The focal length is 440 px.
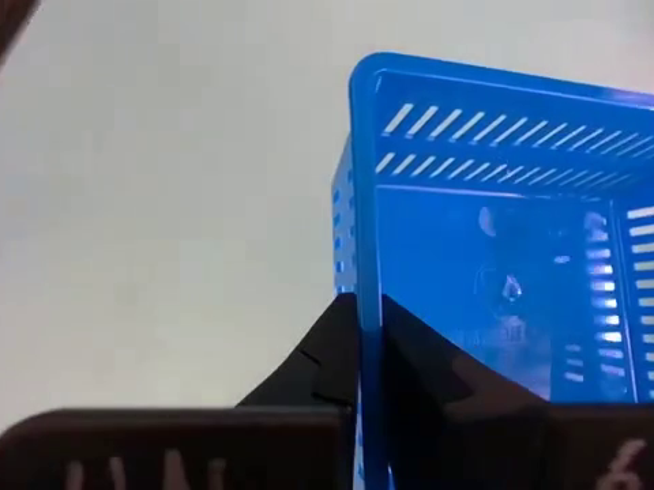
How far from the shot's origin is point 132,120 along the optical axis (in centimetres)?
24.1

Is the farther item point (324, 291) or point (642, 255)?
point (324, 291)

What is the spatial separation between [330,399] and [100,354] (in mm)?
215

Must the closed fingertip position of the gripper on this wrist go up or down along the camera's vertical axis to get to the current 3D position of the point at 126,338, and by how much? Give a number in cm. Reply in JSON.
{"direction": "down", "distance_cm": 3.2}

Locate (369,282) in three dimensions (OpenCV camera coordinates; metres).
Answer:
(0.009, 0.008, 0.093)

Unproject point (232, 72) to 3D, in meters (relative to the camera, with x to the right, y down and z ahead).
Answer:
(-0.054, -0.098, 0.254)

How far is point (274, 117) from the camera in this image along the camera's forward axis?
0.848 ft

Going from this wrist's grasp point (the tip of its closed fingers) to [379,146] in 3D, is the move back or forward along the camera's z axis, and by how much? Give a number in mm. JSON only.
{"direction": "forward", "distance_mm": 41}

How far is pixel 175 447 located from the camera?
3.5 centimetres

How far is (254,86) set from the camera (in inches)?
10.09

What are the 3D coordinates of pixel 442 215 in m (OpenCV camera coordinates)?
(0.047, -0.012, 0.181)

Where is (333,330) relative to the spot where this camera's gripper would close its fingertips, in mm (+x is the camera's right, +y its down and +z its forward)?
(-10, -2, -25)

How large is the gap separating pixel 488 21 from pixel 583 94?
19.5cm

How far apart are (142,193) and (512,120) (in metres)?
0.19

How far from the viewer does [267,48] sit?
0.848ft

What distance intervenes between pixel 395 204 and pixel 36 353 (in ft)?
0.65

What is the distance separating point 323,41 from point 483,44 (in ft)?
0.35

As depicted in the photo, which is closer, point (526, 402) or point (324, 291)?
point (526, 402)

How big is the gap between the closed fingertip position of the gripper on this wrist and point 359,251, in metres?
0.02

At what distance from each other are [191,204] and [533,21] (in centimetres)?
25.7

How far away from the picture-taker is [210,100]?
250 millimetres

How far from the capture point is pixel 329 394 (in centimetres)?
6.2

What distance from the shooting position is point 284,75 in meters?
0.26

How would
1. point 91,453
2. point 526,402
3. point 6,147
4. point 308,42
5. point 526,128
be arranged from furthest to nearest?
point 308,42 > point 6,147 > point 526,128 > point 526,402 > point 91,453

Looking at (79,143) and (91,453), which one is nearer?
(91,453)

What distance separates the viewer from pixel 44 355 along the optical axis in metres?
0.23

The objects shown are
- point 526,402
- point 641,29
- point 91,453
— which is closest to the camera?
point 91,453
